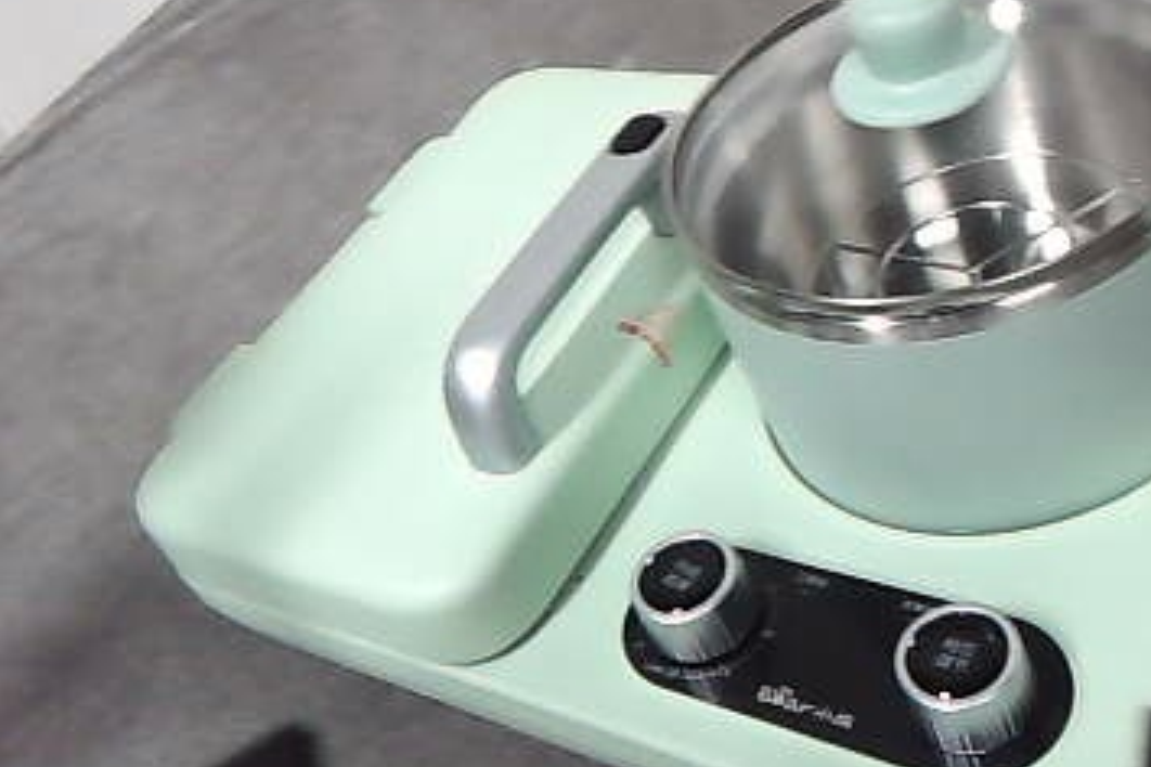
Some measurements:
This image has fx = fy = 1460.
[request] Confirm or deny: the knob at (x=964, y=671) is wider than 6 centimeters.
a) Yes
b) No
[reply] b
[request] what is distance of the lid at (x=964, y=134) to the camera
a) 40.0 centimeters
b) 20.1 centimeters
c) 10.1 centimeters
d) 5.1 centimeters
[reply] a
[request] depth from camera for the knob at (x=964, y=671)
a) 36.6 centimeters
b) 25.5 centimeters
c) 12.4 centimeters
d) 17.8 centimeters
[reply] a
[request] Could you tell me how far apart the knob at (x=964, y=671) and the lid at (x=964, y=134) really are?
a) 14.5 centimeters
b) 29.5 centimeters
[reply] a
